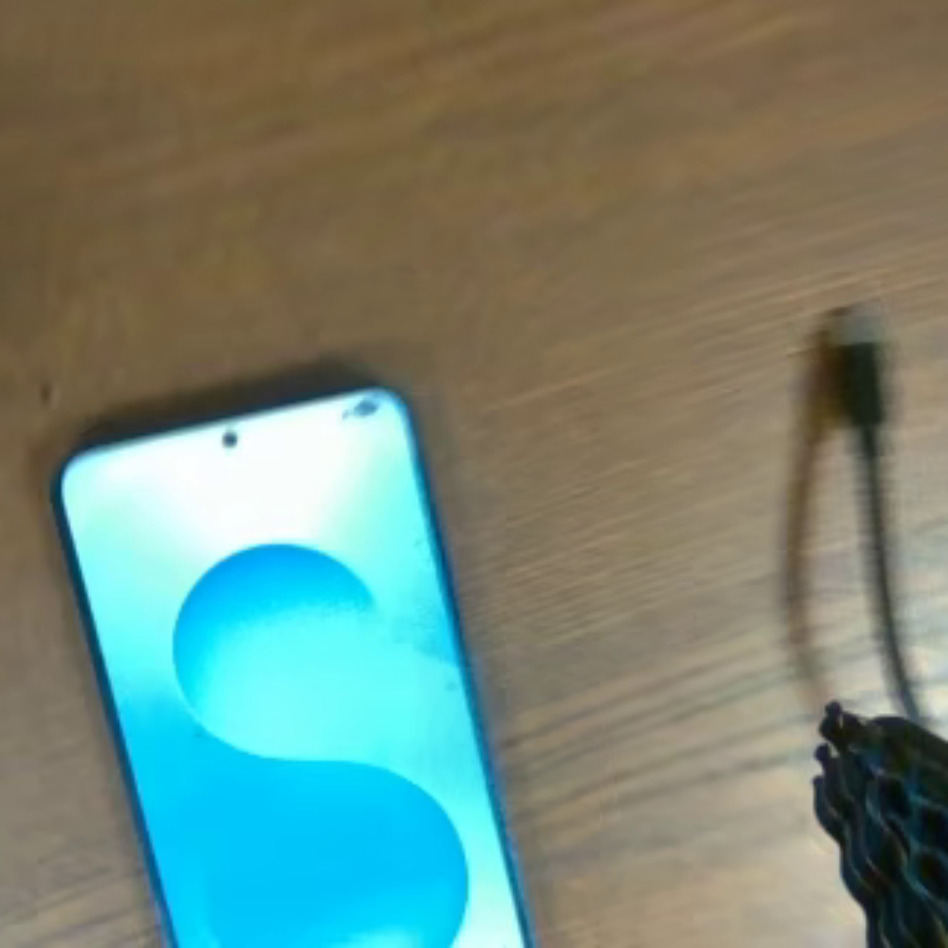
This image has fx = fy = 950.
Along the approach direction, how far must the gripper still advance to reach the phone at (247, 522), in mm?
=> 96
Compute the lateral displacement of the phone from the center of the fingertips. I need it in mm. Use signs: + is right.
=> -34
